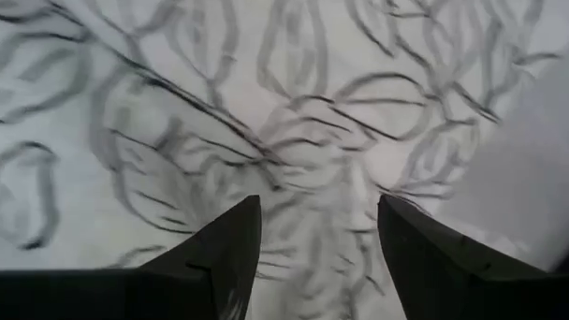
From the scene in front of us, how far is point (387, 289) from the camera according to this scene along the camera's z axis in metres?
0.16

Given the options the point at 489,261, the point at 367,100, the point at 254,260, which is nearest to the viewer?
the point at 489,261

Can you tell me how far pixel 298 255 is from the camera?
0.14 meters

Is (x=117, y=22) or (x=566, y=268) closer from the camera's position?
(x=117, y=22)

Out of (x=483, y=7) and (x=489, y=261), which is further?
(x=483, y=7)

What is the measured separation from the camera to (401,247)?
0.287ft

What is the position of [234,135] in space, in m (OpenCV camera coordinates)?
(-0.021, -0.010, 0.127)

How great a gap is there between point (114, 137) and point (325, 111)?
85 mm

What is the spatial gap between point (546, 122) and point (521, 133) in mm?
17

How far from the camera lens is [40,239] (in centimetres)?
11.9

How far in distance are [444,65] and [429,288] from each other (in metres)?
0.11

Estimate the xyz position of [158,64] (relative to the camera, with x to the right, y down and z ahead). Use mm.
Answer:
(-48, -36, 115)

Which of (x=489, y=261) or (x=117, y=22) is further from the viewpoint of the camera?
(x=117, y=22)

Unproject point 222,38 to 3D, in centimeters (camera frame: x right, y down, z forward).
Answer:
(-2.4, -4.8, 11.9)

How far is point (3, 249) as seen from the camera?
0.12 metres

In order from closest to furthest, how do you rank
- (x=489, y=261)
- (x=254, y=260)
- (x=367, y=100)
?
(x=489, y=261) → (x=254, y=260) → (x=367, y=100)

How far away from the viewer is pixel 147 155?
0.394 feet

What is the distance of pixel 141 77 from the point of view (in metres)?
0.11

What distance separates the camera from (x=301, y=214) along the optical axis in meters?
0.14

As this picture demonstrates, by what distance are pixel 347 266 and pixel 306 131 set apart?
7.2 centimetres

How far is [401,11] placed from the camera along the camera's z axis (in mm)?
132

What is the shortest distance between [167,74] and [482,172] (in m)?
0.16

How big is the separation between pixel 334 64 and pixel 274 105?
32 millimetres
